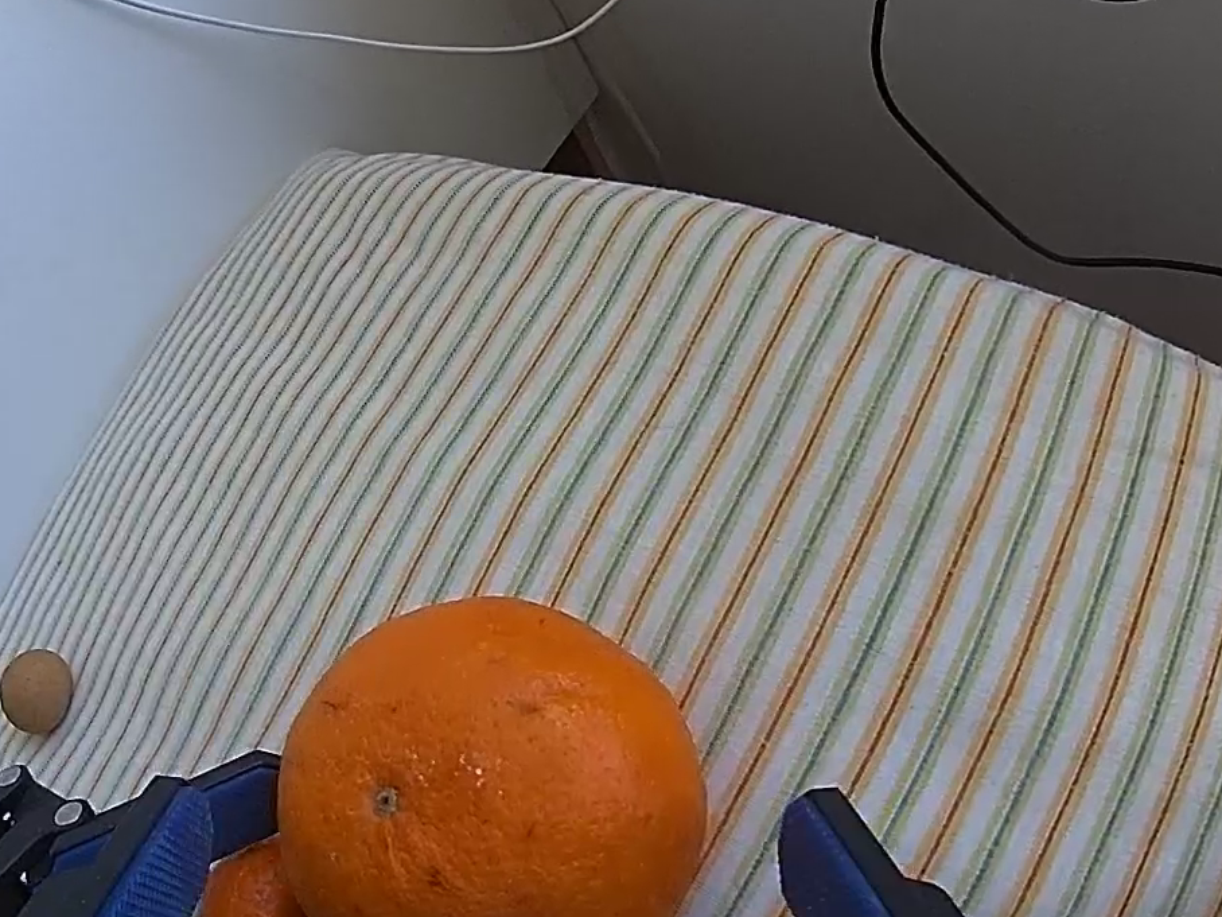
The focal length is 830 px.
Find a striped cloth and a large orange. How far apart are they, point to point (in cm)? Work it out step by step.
Striped cloth: pixel (942, 544), depth ≈ 13.3 cm
Large orange: pixel (494, 800), depth ≈ 10.8 cm
Gap in the image plane ≈ 8.8 cm
Depth gap = 13.3 - 10.8 = 2.5 cm
Distance = √(gap in the image plane² + depth gap²) = √(8.8² + 2.5²) = 9.1 cm
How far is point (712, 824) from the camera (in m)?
0.14
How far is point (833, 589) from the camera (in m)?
0.14
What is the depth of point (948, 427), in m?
0.14
